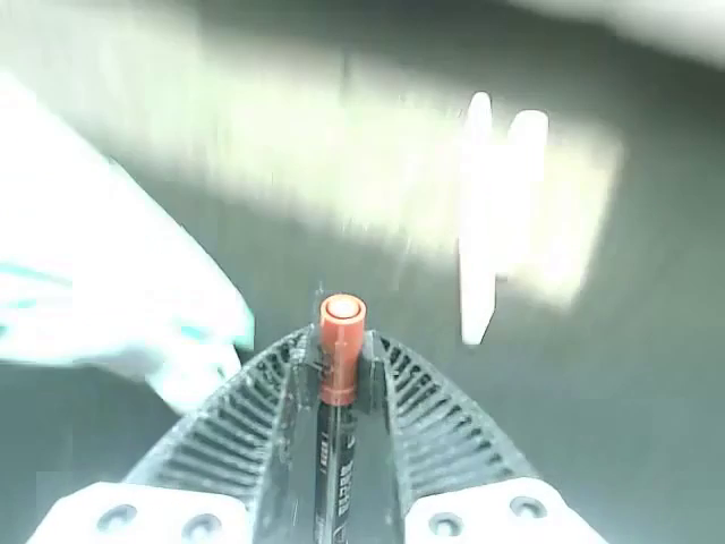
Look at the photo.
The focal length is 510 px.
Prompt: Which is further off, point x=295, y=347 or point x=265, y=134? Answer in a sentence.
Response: Comparing point x=265, y=134 and point x=295, y=347, the more distant object is point x=265, y=134.

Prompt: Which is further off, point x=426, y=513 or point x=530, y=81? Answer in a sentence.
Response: Comparing point x=530, y=81 and point x=426, y=513, the more distant object is point x=530, y=81.

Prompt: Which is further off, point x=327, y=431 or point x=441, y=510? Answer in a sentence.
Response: Comparing point x=441, y=510 and point x=327, y=431, the more distant object is point x=327, y=431.

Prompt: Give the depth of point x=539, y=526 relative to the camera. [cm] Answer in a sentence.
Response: From the lens, point x=539, y=526 is about 7.3 cm away.

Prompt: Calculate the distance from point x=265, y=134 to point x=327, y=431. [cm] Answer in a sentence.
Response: Point x=327, y=431 lies at a distance from point x=265, y=134 of about 24.6 cm.

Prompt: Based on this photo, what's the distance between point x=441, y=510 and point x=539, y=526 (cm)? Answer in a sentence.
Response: The distance separating point x=441, y=510 and point x=539, y=526 is roughly 1.4 cm.

